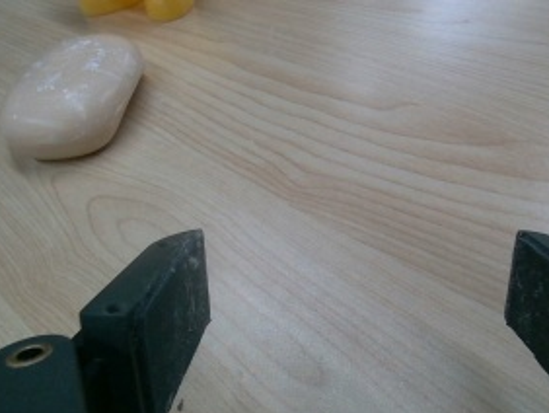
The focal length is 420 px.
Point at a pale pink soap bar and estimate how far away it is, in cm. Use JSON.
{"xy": [65, 104], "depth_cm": 18.3}
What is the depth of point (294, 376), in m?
0.120
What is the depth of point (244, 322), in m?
0.133
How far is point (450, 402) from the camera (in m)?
0.112
